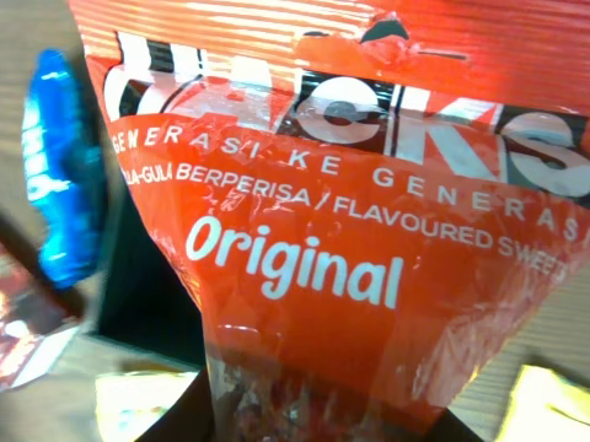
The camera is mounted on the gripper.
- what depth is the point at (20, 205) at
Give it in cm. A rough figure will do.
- 36 centimeters
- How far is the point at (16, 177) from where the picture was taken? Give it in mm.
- 357 millimeters
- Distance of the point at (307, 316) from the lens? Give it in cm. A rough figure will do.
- 6 centimeters
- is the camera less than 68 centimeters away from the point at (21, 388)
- yes
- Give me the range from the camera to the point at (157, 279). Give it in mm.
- 291 millimeters
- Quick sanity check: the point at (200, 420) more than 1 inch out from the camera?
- yes
